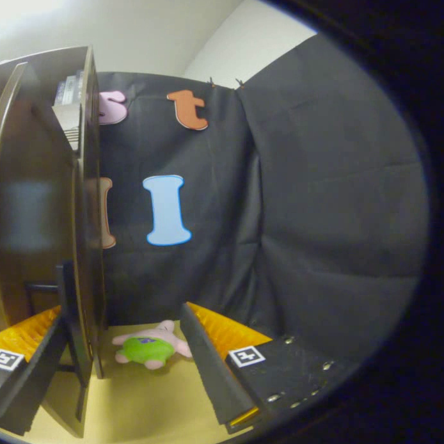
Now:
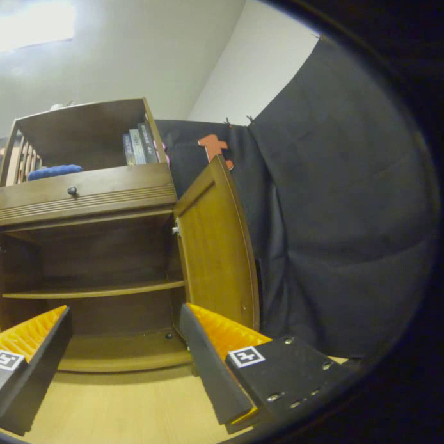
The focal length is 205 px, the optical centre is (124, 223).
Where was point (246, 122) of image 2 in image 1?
[235, 85]
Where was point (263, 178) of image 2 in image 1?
[244, 146]
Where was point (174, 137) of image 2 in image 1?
[137, 89]
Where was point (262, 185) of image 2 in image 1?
[241, 152]
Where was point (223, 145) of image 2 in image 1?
[199, 103]
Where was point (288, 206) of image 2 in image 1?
[271, 182]
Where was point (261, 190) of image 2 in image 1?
[238, 158]
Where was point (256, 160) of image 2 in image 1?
[239, 125]
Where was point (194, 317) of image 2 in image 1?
on the gripper
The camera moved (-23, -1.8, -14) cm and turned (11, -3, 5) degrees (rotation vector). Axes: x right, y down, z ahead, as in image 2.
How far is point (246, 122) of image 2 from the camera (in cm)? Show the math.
In image 1: (235, 85)
Lens distortion: too large to triangulate
Estimated depth ≈ 123.0 cm
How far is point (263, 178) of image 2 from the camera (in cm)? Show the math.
In image 1: (244, 146)
Lens distortion: too large to triangulate
Estimated depth ≈ 97.5 cm
